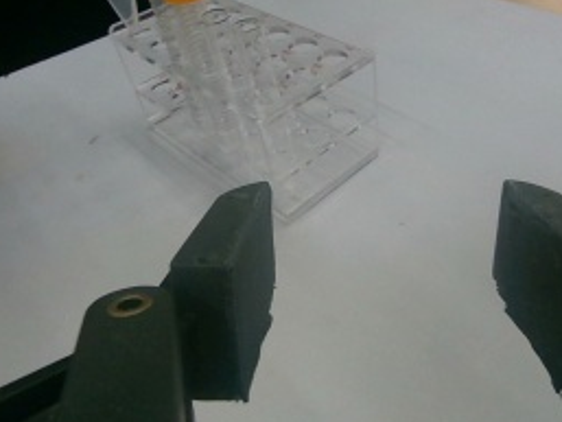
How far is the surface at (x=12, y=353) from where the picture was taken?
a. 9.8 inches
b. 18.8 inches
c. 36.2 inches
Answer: a
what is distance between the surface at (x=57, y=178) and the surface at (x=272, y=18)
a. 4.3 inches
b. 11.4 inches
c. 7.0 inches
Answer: c
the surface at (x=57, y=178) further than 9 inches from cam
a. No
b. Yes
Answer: b
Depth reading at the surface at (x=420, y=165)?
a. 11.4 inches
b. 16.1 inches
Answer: a
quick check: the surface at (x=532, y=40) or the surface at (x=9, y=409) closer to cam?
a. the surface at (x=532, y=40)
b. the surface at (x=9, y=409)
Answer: b
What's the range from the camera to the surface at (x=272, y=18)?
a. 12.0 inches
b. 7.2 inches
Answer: a
